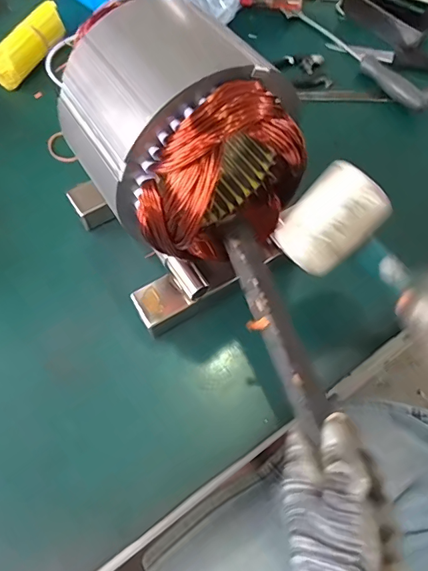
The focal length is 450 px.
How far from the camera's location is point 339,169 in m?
0.300

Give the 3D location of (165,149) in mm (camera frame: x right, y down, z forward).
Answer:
(-31, -86, 279)

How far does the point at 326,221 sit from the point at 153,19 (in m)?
0.190

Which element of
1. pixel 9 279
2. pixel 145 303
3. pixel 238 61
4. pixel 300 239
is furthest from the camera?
pixel 9 279

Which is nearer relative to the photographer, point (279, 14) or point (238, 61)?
point (238, 61)

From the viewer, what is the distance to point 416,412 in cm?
58.7

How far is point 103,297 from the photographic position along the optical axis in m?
0.444

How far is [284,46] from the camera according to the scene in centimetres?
58.2

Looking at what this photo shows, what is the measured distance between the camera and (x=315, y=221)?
0.305m

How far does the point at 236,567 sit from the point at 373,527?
21.6cm

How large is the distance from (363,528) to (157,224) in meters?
0.223

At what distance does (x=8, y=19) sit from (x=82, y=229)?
1.323ft

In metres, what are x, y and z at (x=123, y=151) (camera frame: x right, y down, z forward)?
(-0.058, -0.085, 0.281)

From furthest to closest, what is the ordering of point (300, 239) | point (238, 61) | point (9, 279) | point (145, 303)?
1. point (9, 279)
2. point (145, 303)
3. point (300, 239)
4. point (238, 61)

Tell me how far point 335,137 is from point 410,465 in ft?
1.301

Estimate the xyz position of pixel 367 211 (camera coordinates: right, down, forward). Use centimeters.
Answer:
(10.1, -4.9, 29.6)

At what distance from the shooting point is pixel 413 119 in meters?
0.538

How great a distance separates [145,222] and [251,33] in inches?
16.41

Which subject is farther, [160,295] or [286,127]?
[160,295]

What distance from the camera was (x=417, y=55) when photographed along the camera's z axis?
0.541m

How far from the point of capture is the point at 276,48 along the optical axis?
58.4cm

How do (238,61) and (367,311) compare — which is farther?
(367,311)

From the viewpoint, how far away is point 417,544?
1.320 feet
